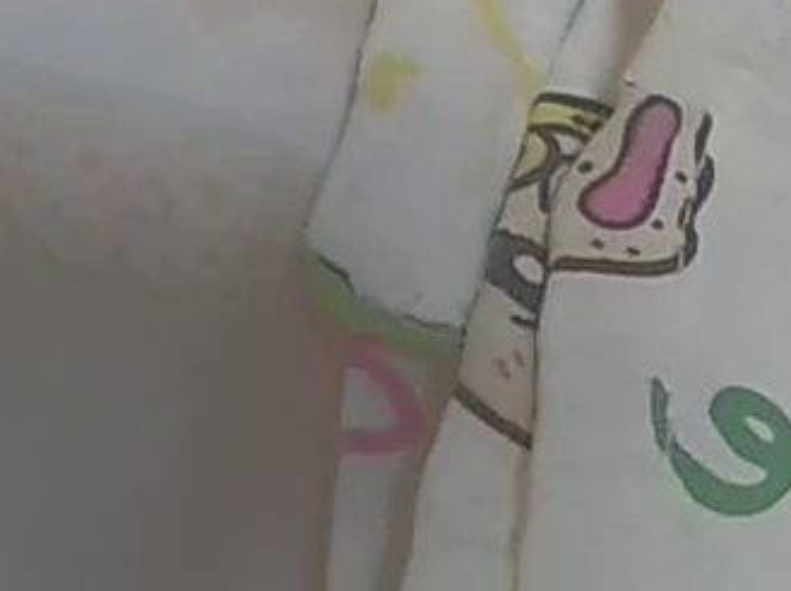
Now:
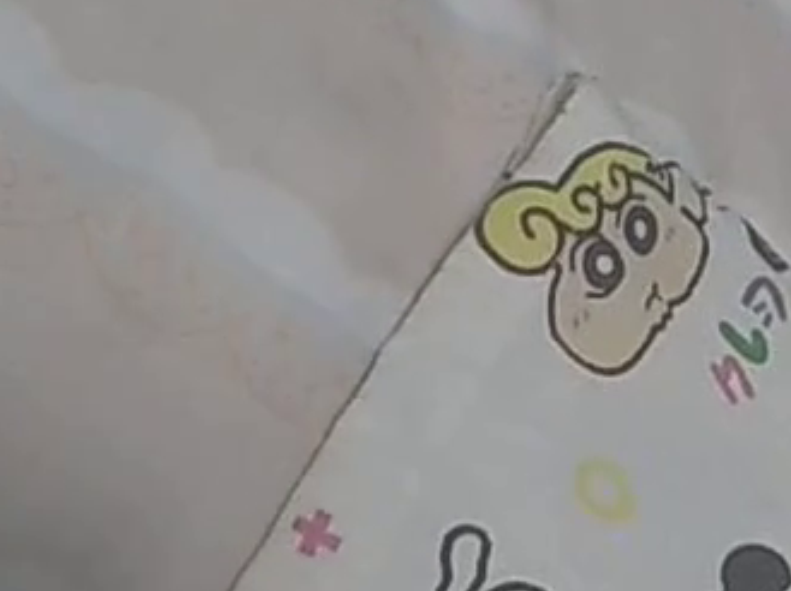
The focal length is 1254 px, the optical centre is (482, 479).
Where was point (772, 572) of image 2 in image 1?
out of view
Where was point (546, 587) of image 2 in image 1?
out of view
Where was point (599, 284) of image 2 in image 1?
out of view
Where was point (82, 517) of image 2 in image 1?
out of view
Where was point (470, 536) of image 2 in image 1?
out of view
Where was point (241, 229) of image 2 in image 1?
out of view
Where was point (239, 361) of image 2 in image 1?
out of view
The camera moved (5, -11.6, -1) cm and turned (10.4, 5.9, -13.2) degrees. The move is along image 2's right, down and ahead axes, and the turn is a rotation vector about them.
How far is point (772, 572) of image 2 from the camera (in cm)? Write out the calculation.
Same point in image 1: out of view, so can't triangulate
Depth ≈ 23.7 cm
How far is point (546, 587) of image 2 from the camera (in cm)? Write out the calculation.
Same point in image 1: out of view, so can't triangulate
Depth ≈ 20.7 cm
